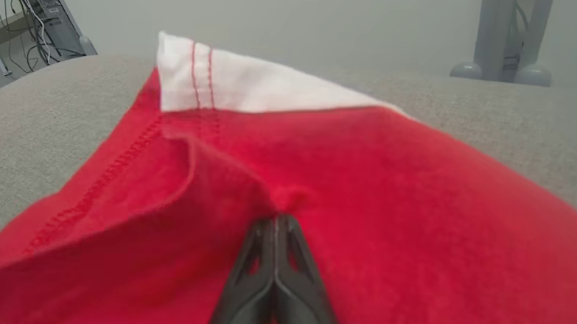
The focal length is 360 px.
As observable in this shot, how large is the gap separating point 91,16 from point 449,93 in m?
0.96

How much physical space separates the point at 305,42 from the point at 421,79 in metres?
0.40

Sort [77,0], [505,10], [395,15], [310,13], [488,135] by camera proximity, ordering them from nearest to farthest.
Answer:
[488,135] < [505,10] < [395,15] < [310,13] < [77,0]

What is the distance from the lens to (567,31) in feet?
1.40

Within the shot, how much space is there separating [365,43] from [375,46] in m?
0.02

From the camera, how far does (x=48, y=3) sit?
1.41 meters

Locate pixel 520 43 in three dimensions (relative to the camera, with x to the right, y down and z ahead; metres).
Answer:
(0.280, -0.142, 0.460)

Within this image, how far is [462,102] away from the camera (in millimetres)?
210

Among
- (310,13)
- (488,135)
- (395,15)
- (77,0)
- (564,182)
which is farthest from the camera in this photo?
(77,0)

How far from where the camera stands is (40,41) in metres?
1.50

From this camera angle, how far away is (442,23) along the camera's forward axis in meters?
0.49

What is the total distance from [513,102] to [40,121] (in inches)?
13.34

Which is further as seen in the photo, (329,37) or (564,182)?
(329,37)

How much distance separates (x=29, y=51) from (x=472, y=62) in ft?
6.89

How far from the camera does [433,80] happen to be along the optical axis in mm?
240

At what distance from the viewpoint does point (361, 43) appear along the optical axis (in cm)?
56.5

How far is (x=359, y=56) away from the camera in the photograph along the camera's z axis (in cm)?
57.8

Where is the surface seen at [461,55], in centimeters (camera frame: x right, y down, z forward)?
(22.6, -13.9, 49.9)

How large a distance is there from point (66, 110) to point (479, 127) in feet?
1.00

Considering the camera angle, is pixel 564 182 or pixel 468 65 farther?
pixel 468 65

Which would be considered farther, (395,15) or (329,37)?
(329,37)

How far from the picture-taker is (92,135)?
25.0 cm

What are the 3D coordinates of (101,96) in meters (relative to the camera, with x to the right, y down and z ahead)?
(-0.164, -0.057, 0.315)
